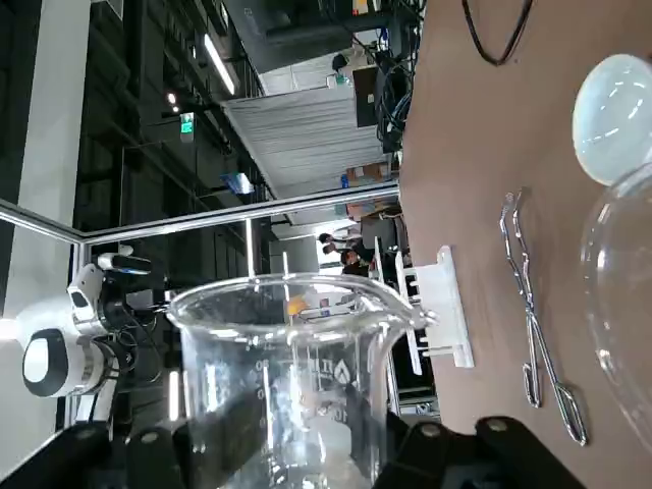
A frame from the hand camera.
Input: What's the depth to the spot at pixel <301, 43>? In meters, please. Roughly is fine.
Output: The depth is 1.07m.
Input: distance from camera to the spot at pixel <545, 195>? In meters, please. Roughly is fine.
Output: 0.34m.
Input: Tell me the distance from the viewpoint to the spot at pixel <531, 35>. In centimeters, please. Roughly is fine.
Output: 33cm.
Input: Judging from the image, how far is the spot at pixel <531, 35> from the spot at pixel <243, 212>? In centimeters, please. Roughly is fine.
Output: About 111cm apart.
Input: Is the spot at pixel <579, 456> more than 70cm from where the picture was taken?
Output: no
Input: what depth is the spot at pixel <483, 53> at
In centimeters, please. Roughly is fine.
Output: Looks like 42cm.
